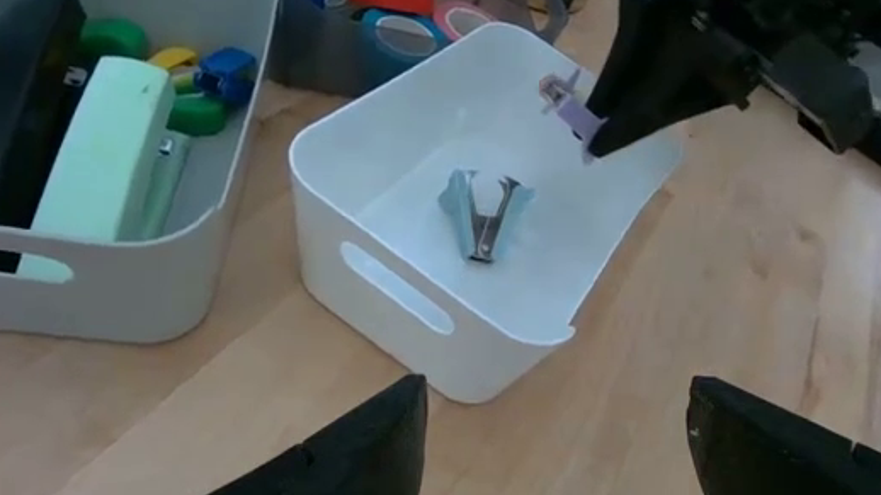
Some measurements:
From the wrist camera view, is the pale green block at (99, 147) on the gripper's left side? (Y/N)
Y.
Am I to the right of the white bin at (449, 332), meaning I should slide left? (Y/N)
Y.
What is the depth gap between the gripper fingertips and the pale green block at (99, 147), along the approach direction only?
0.13 m.
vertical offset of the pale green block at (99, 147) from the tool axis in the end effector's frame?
Up by 0.04 m.
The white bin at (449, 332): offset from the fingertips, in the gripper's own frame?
Left by 0.03 m, then down by 0.04 m, then forward by 0.11 m.
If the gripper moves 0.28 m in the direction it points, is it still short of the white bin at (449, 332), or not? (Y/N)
N.
